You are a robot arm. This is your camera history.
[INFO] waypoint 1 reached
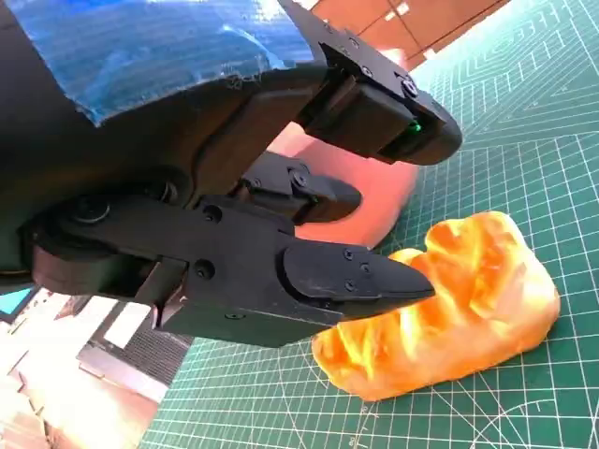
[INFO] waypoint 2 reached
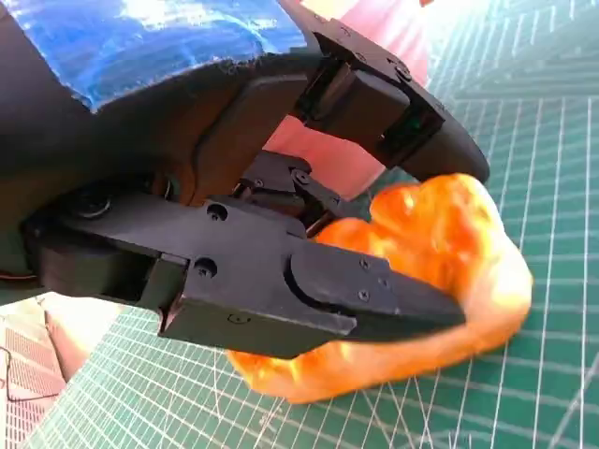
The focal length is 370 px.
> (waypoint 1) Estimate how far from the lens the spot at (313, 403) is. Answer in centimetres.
20.8 cm
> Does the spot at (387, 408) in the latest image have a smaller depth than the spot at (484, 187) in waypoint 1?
Yes
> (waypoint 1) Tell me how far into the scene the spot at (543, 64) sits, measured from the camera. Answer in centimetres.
27.4 cm
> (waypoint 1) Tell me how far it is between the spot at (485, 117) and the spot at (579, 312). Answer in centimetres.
18.8 cm
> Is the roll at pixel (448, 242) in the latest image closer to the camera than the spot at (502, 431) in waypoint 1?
Yes
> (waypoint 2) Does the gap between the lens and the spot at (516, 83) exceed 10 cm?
Yes
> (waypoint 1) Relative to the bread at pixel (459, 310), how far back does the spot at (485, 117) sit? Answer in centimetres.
15.0 cm
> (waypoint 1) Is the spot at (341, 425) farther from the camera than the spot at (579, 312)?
Yes
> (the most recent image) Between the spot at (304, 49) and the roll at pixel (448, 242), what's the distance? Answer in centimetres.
6.6 cm
